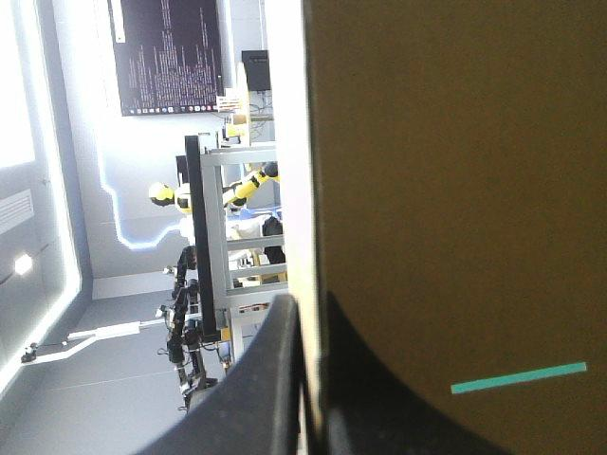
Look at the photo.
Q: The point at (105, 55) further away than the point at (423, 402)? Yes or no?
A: Yes.
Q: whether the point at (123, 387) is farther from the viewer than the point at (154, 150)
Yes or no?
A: No.
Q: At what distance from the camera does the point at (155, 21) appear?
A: Around 17.1 feet.
